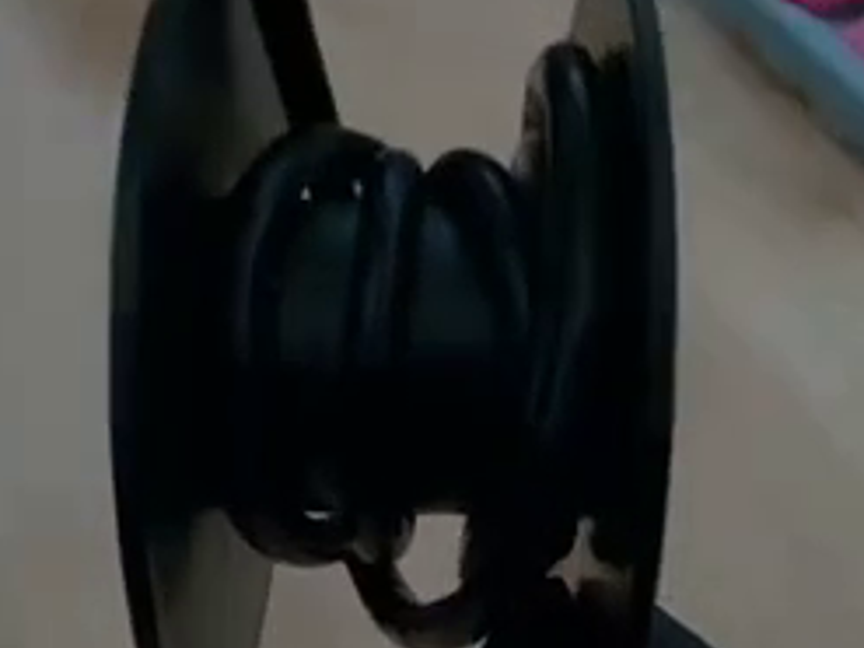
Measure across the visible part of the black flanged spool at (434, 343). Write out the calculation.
True size ≈ 4.5 cm
Opposite edges: (113, 343), (673, 343)
Size in the image = 673 − 113 = 560 px
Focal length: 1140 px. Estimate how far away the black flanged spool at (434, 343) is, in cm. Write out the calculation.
Depth = focal length × true size / size in the image = 1140 × 4.5 / 560 = 9.2 cm
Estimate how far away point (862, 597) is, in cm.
23.2
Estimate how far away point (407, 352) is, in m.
0.099
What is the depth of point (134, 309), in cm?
9.2
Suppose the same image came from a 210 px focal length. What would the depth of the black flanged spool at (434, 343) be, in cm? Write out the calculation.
Depth = focal length × true size / size in the image = 210 × 4.5 / 560 = 1.7 cm
